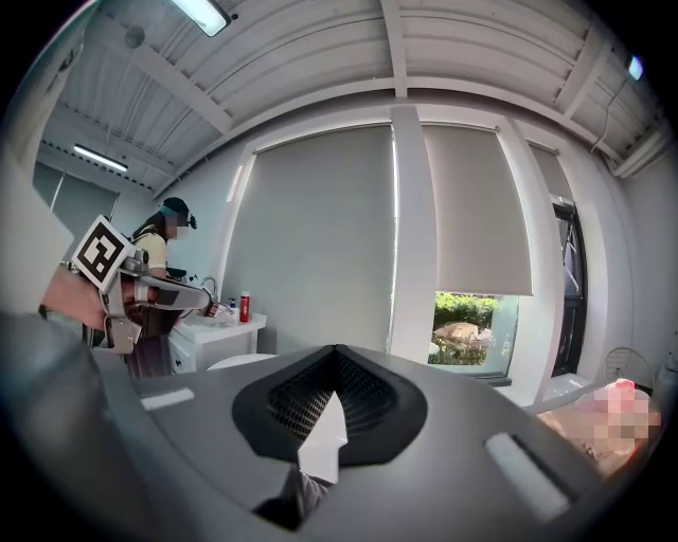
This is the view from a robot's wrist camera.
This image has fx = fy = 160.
Of the two, the spot at column 249, row 246 and the spot at column 278, row 307, the farther is the spot at column 249, row 246.
The distance from the camera to the spot at column 340, row 197 is 1139 millimeters.
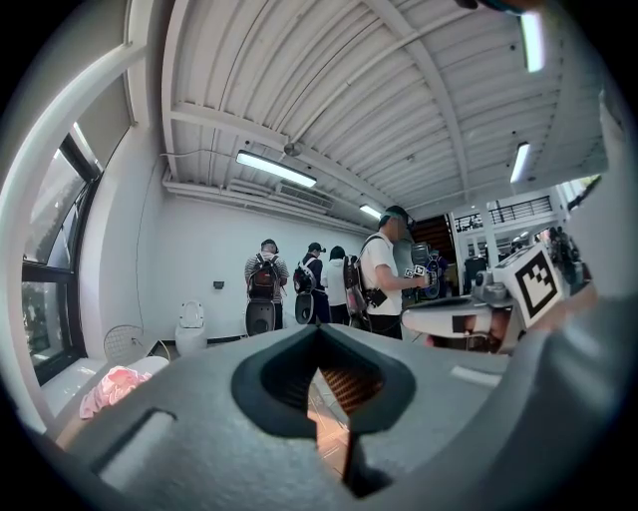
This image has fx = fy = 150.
Of the two, the spot at column 225, row 227 and the spot at column 334, row 259, the farther is the spot at column 225, row 227.
The distance from the camera to the spot at column 376, row 148 is 1847 millimeters.
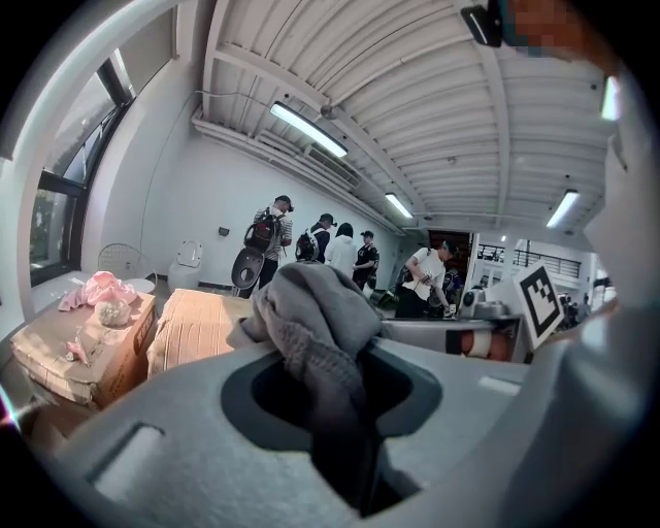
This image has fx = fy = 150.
Of the two, the spot at column 236, row 205 and the spot at column 368, row 244, the farther is the spot at column 368, row 244.
The distance from the camera to the spot at column 336, row 249 is 2007 millimeters.
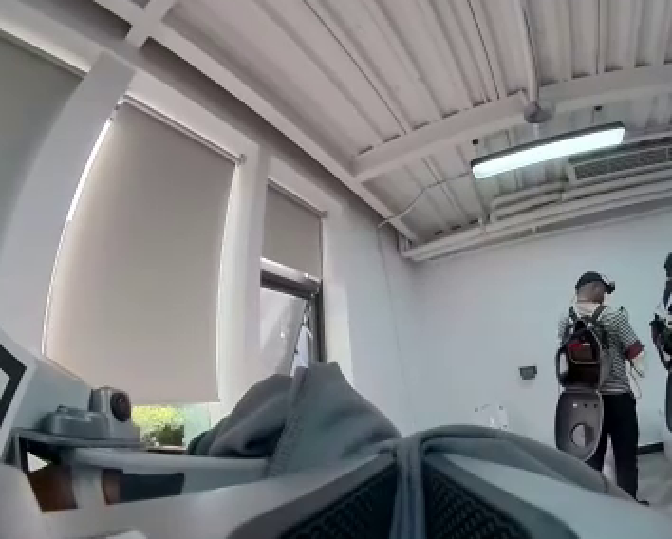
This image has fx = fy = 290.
Of the two, the spot at column 223, row 124 and the spot at column 439, row 291, the farther is the spot at column 439, row 291.
The distance from the camera to the spot at column 428, row 120 is 1955 millimeters.
